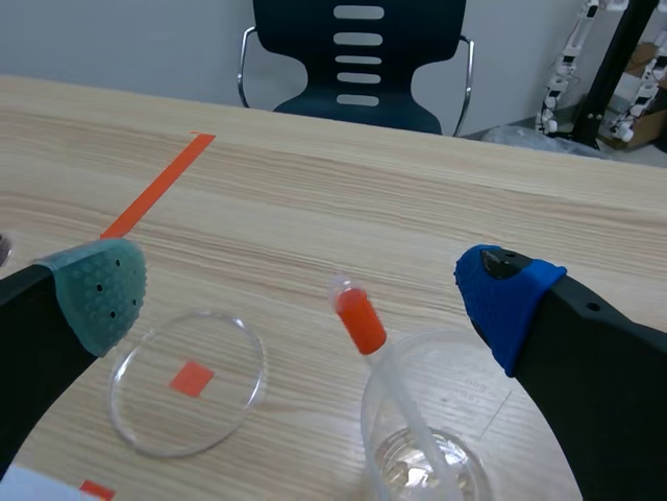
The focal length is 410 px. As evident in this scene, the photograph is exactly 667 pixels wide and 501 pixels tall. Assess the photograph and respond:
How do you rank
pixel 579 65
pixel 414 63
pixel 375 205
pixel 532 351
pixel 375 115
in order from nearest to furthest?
pixel 532 351 < pixel 375 205 < pixel 414 63 < pixel 375 115 < pixel 579 65

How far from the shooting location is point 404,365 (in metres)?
0.26

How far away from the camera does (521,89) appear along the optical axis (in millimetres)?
1584

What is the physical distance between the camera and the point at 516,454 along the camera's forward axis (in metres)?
0.22

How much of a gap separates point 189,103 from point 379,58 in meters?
0.62

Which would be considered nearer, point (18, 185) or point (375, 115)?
point (18, 185)

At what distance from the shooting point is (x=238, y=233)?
0.34 m

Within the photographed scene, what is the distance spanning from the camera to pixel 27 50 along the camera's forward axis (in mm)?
923

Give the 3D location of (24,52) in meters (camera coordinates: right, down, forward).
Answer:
(-0.725, -0.449, 0.924)

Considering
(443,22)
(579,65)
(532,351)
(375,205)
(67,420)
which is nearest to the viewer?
(532,351)

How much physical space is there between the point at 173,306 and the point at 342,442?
151mm

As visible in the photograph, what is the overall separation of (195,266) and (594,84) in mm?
1745

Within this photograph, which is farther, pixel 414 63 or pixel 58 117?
pixel 414 63

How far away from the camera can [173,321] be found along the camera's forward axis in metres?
0.28

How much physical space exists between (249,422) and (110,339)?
0.503ft

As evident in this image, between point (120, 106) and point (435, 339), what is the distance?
1.501 feet

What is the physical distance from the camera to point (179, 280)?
306 millimetres

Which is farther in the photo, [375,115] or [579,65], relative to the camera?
[579,65]

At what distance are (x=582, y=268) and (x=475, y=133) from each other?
1517 mm

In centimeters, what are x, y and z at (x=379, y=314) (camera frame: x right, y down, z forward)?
(2.8, 4.6, 28.3)

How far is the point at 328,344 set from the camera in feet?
0.88

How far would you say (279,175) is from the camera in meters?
0.39

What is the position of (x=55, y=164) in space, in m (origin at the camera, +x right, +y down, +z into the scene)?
(-0.290, -0.086, 0.410)
